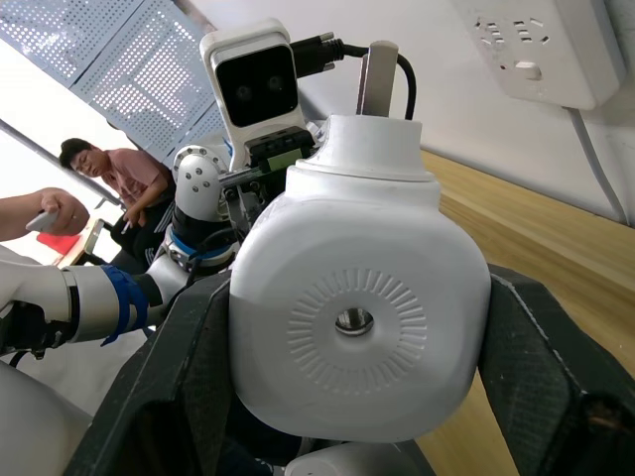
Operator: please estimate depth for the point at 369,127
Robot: 3.3in
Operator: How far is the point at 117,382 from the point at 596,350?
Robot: 3.0in
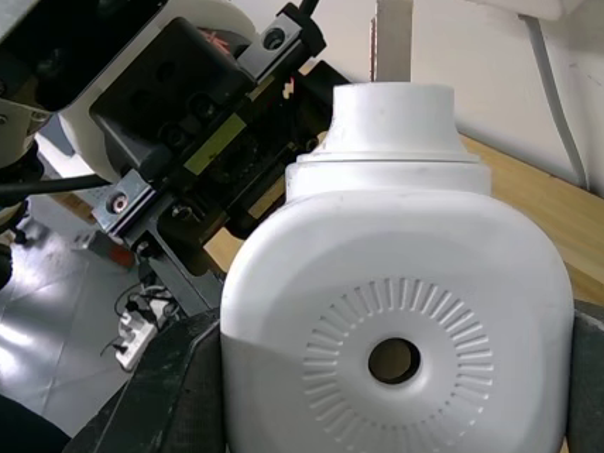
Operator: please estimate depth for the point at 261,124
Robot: 6.0in
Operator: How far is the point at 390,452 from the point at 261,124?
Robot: 3.8in
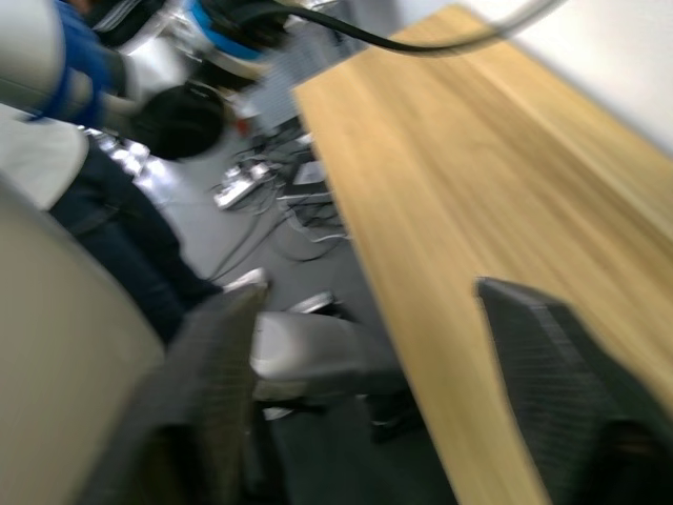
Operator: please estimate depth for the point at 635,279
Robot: 11.9in
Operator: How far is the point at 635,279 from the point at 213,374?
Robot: 13.2in
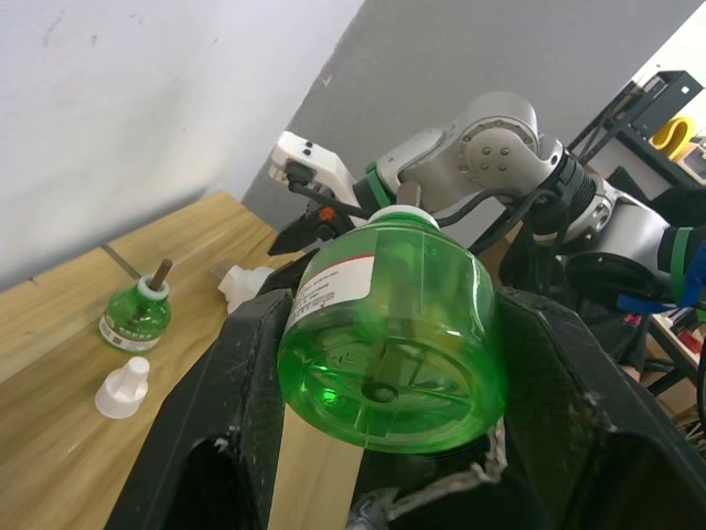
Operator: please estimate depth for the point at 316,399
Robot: 3.5in
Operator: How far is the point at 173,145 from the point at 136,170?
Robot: 1.9in
